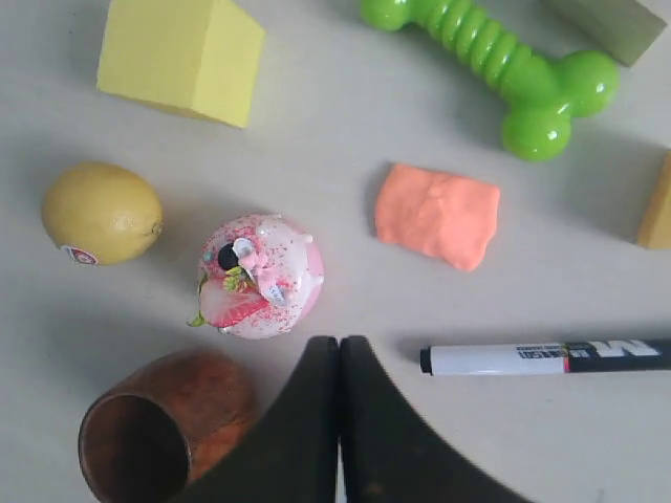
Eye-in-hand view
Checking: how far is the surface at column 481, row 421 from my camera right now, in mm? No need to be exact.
Looks like 280 millimeters.
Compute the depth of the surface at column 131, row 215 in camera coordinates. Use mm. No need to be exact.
It's roughly 294 millimeters from the lens.
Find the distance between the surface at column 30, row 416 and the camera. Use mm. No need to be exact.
It's roughly 372 millimeters from the lens.
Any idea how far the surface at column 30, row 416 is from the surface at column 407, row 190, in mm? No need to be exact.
That's roughly 313 millimeters.
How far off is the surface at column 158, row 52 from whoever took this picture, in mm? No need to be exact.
263 millimeters, roughly.
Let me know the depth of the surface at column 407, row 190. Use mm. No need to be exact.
About 277 millimeters.
